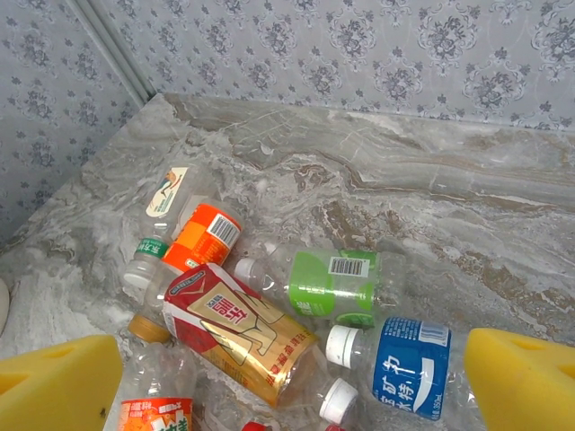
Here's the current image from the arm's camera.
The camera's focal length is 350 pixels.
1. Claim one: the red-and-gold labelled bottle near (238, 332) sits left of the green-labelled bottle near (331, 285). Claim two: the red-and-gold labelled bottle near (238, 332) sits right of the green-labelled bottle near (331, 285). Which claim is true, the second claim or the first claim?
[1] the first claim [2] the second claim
1
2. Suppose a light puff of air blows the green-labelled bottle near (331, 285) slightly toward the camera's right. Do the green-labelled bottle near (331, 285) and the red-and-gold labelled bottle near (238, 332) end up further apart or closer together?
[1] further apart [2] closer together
1
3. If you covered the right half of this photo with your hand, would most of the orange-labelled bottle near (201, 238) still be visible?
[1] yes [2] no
1
